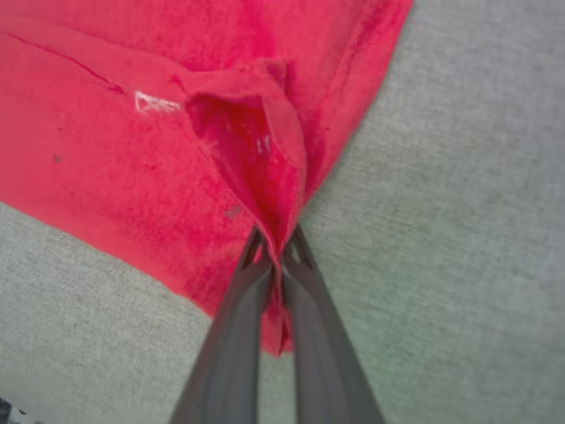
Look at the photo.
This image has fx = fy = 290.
- What's the depth to pixel <479, 232>?
- Looks like 99 millimeters.
- Estimate how far from the lens pixel <365, 61> is.
- 101 millimeters.
- What distance separates pixel <38, 195> from the camera?
- Looks like 118 millimeters.
- How far is pixel <109, 151> from where the picture was taken?
- Roughly 114 millimeters.
